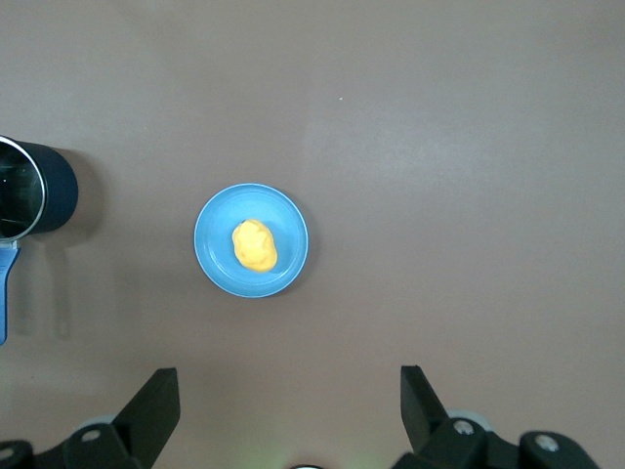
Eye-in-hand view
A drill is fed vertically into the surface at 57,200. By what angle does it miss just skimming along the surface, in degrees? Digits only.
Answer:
2
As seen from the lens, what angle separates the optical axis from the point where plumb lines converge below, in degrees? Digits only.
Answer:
8
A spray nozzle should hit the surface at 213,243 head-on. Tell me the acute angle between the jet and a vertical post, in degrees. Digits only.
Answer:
13
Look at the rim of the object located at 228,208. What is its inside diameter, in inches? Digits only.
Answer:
7.2
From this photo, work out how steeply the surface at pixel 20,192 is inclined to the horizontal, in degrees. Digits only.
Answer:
5
